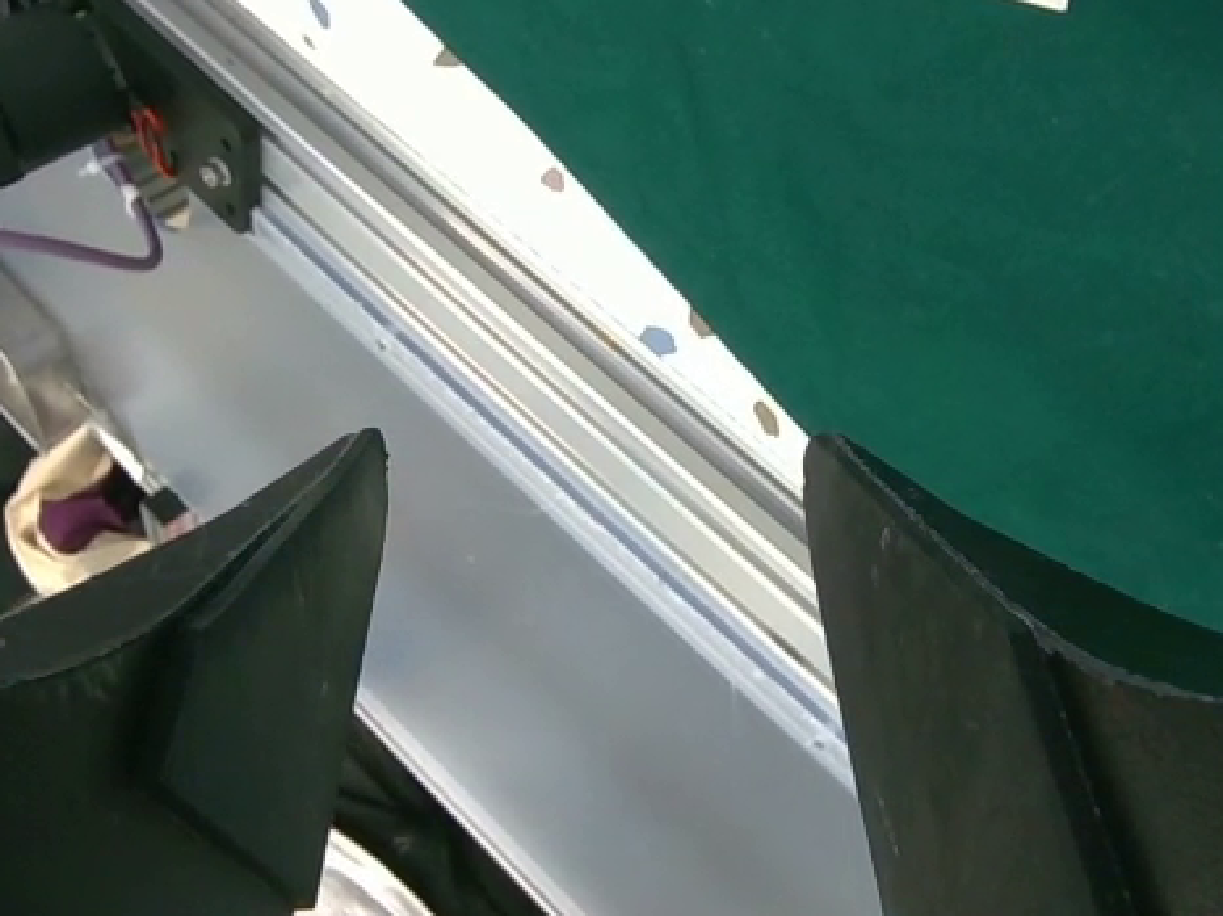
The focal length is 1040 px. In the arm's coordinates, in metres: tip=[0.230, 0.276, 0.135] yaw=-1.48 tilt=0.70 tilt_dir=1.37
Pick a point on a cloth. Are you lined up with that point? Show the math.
Cloth: pixel (1003, 206)
Going straight down, the gripper lands at: (956, 129)
Error right in the image ≈ 0.014 m
Error up in the image ≈ -0.013 m
Image right, in the arm's axes = (cos(yaw), sin(yaw)) = (cos(-1.48), sin(-1.48)) = (0.091, -0.996)
Image up, in the arm's axes = (-sin(yaw), cos(yaw)) = (0.996, 0.091)
Move = error right * image right + error up * image up = 0.014 * (0.091, -0.996) + (-0.013) * (0.996, 0.091) = (-0.012, -0.015) m
Target = tip + move = (0.230, 0.276) + (-0.012, -0.015) = (0.218, 0.261) m
Distance to move = sqrt((-0.012)^2 + (-0.015)^2) = 0.019 m
Lined up (within 0.02 m)? 0.019 < 0.02, so yes
